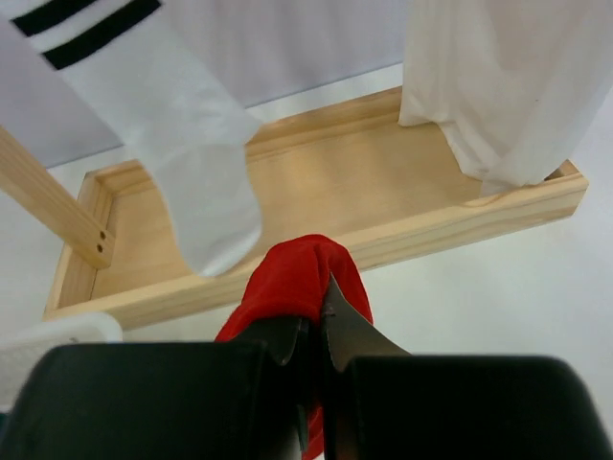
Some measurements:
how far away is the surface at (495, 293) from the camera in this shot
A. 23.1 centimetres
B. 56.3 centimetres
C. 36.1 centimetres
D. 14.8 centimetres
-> C
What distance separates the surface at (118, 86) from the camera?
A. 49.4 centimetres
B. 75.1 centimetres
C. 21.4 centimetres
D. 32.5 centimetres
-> C
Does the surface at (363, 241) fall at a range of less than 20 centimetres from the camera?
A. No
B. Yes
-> A
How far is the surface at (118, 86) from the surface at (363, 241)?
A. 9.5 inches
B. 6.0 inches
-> A
